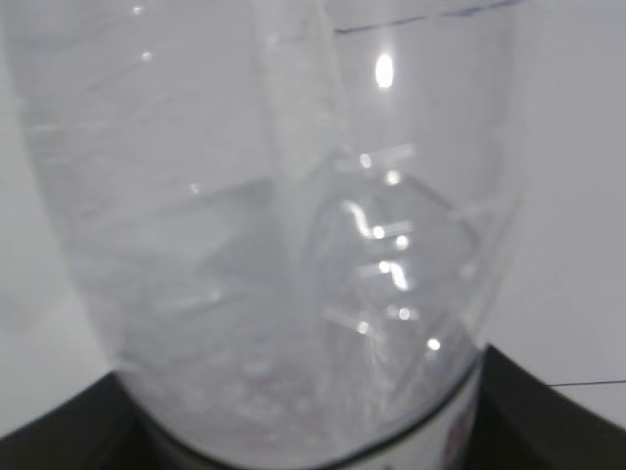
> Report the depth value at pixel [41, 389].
12.2 inches
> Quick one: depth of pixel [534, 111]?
13.0 inches
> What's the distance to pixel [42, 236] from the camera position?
13.1 inches
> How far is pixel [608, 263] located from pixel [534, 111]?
4.4 inches
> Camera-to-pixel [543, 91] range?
13.0 inches
